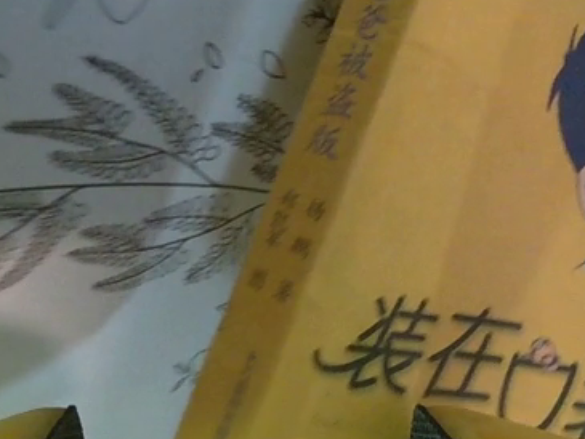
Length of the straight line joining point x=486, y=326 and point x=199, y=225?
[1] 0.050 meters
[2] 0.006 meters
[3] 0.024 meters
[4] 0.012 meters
[1]
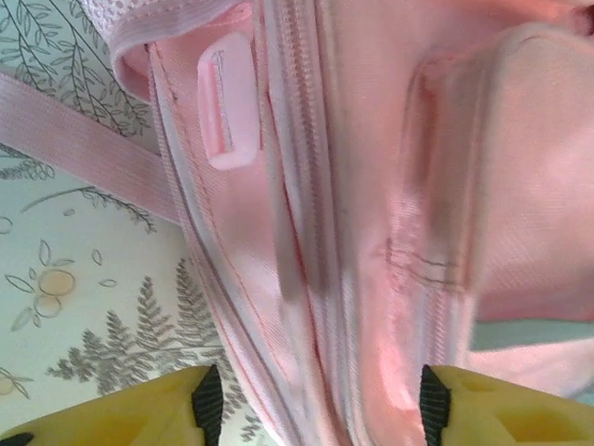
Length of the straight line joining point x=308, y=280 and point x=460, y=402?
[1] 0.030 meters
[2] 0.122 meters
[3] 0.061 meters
[3]
